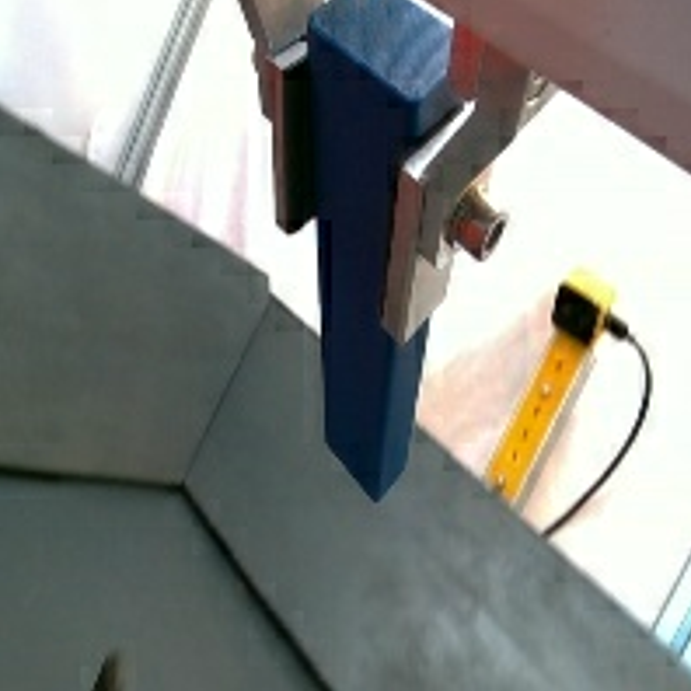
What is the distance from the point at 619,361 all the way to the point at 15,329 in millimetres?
547

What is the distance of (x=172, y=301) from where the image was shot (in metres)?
0.521

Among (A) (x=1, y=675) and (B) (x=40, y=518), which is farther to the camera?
(B) (x=40, y=518)

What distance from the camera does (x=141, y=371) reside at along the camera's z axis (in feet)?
1.560

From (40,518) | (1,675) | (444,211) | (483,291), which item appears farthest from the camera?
(483,291)

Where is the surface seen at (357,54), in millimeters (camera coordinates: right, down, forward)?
(3, -47, 118)

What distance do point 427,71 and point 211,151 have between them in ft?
2.761

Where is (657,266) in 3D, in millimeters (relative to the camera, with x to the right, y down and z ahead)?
(312, -59, 559)

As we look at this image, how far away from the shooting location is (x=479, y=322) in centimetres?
62.0

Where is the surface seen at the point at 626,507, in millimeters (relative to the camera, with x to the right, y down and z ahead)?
(268, 116, 528)

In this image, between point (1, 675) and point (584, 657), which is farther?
point (584, 657)

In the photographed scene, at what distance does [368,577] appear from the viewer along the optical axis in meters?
0.443

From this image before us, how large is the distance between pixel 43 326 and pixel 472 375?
1.394ft

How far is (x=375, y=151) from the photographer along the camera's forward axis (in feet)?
0.414

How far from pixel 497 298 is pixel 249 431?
0.965 feet

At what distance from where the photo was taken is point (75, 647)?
0.294 metres

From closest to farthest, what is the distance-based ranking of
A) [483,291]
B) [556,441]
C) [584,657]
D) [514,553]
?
[584,657]
[514,553]
[556,441]
[483,291]

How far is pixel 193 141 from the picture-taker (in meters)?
0.923

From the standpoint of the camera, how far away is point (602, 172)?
0.603m

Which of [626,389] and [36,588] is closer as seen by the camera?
[36,588]

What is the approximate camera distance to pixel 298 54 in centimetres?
12.8

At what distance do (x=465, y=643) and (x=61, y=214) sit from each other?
1.333ft

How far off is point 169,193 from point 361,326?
84.3 centimetres
